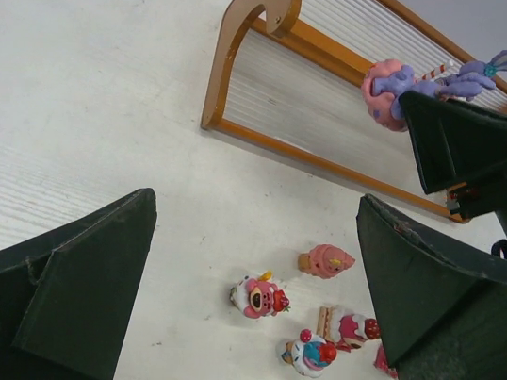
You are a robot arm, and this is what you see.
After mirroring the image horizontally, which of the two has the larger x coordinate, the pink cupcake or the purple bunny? The pink cupcake
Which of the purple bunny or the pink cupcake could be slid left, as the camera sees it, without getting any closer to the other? The pink cupcake
